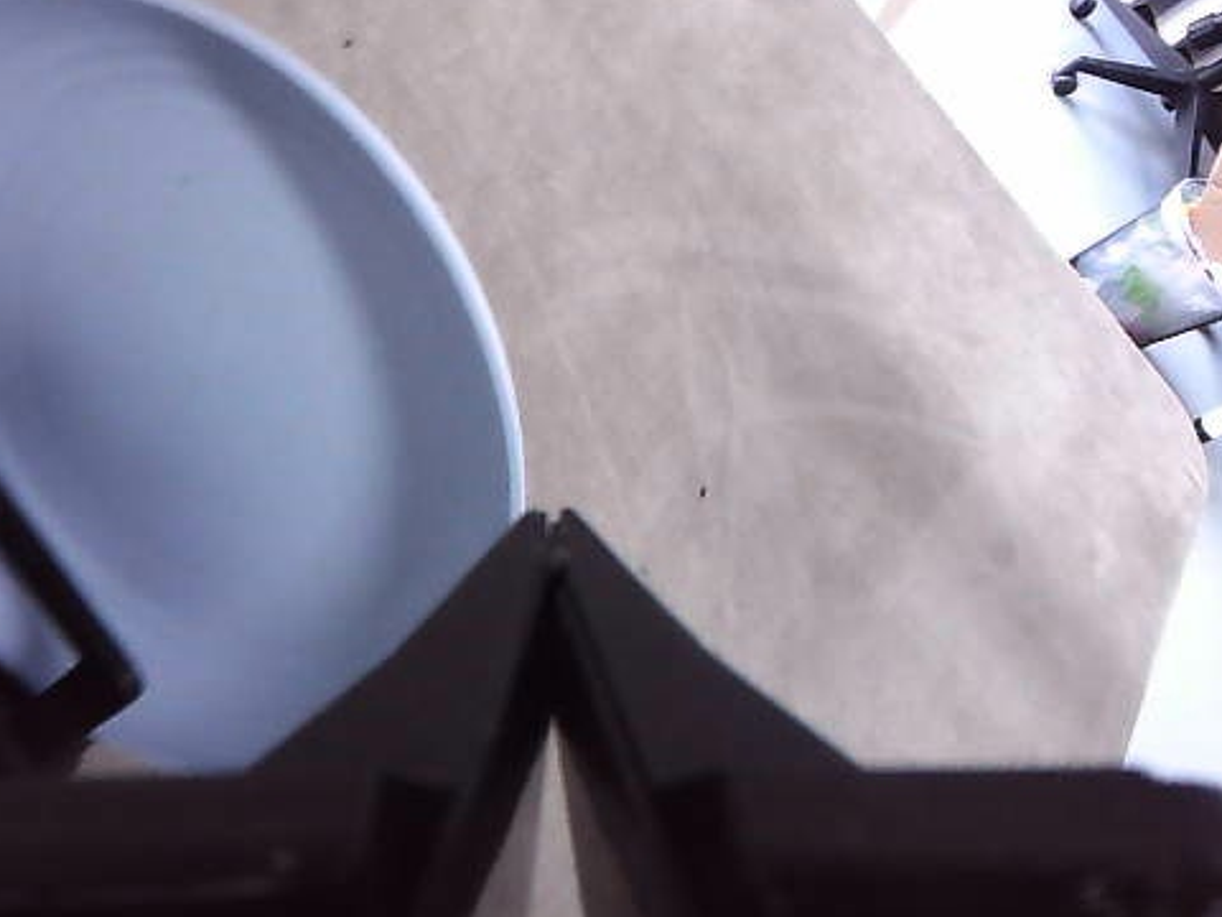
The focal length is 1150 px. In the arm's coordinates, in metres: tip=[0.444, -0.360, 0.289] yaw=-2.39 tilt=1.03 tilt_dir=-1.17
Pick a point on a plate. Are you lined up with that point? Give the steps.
Plate: pixel (187, 299)
Where the gripper would land if lowered vertically: (74, 884)
Offset right in the image ~ -0.021 m, ignoring height (the point only appears right of the landing spot because of the viewpoint)
Offset up in the image ~ 0.115 m
Image right, in the arm's axes = (cos(yaw), sin(yaw)) = (cos(-2.39), sin(-2.39)) = (-0.731, -0.683)
Image up, in the arm's axes = (-sin(yaw), cos(yaw)) = (0.683, -0.731)
Move = offset right * image right + offset up * image up = -0.021 * (-0.731, -0.683) + 0.115 * (0.683, -0.731) = (0.094, -0.070) m
Target = tip + move = (0.444, -0.360) + (0.094, -0.070) = (0.538, -0.430) m
Length of the move = sqrt(0.094**2 + (-0.070)**2) = 0.117 m
Lined up (within 0.02 m)? 0.117 >= 0.02, so no
